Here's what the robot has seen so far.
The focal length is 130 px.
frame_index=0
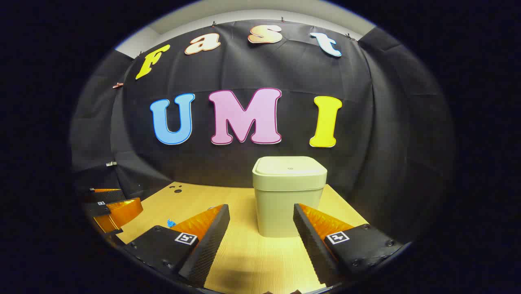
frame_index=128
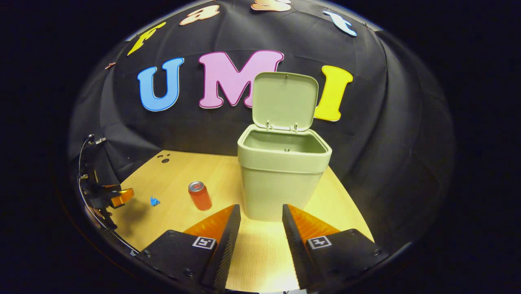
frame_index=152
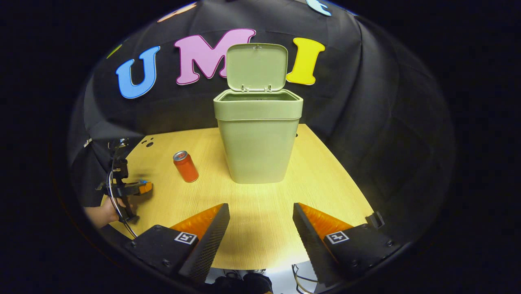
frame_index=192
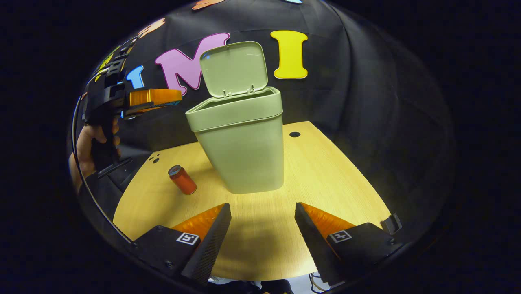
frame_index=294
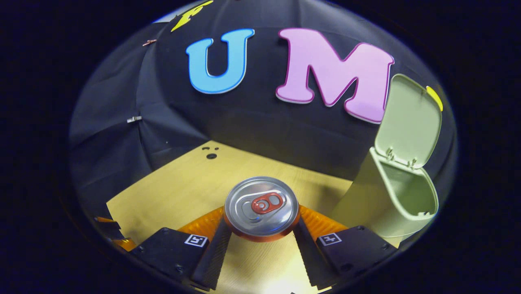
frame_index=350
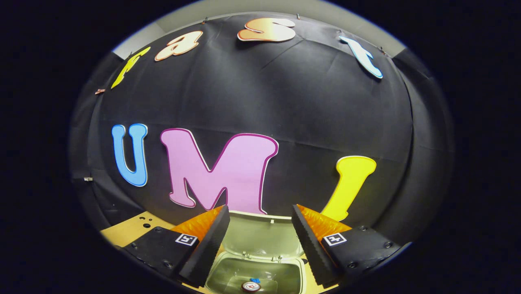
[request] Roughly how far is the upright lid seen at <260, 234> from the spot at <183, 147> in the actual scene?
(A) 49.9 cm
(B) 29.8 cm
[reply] B
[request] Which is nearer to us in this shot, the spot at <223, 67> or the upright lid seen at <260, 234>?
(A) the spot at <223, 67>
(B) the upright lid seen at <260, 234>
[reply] B
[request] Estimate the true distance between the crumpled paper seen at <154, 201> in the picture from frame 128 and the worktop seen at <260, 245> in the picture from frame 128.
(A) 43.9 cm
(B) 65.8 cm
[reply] A
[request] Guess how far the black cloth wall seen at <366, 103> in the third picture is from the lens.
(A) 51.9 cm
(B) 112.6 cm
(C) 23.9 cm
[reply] A
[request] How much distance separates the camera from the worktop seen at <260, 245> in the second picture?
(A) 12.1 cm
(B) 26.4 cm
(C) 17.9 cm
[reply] B
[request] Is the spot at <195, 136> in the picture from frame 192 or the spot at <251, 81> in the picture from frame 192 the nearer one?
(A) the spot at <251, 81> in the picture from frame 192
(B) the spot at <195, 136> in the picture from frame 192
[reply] A
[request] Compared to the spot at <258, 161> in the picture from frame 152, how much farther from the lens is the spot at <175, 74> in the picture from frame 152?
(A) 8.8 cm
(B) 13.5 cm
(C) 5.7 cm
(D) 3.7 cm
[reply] C
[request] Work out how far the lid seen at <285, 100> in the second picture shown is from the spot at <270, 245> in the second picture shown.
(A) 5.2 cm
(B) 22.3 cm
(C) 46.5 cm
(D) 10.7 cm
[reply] C
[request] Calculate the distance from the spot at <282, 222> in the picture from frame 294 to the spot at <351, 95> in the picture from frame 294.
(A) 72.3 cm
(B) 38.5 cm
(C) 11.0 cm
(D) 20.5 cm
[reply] B
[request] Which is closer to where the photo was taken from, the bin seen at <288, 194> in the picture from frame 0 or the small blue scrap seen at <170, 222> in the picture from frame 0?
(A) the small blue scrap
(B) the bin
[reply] B
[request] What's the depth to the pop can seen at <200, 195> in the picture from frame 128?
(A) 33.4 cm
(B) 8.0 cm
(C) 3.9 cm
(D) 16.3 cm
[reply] A
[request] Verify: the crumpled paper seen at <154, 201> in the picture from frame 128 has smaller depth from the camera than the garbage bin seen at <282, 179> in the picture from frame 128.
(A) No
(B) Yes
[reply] A
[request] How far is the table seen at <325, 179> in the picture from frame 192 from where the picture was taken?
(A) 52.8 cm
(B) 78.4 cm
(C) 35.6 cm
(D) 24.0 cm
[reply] C
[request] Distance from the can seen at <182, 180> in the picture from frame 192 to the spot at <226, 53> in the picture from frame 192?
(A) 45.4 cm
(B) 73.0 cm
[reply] A
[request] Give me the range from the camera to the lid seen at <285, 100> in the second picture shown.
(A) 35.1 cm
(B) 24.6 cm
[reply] A
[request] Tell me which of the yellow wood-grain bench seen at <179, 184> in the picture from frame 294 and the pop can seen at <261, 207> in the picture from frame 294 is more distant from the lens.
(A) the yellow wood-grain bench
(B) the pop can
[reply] A
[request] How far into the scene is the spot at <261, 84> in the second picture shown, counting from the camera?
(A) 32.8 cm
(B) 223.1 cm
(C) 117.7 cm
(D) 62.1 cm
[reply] A
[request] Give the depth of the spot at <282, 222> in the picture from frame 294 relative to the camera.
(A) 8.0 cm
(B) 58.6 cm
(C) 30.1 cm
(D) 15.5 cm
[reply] A
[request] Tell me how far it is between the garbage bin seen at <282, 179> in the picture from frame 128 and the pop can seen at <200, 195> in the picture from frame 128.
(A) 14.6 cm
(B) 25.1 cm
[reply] B
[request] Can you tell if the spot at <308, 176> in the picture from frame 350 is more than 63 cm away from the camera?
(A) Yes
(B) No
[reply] B
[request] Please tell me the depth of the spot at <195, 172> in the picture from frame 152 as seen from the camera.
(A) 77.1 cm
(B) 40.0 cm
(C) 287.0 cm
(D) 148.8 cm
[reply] B
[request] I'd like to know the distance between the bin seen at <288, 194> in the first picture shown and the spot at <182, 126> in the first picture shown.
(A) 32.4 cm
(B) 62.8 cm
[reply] B
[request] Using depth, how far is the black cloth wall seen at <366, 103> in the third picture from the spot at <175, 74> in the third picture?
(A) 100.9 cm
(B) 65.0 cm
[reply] A
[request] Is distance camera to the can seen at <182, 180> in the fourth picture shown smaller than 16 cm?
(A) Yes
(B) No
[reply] B
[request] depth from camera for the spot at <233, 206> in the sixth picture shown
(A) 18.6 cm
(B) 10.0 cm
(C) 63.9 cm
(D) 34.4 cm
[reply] D
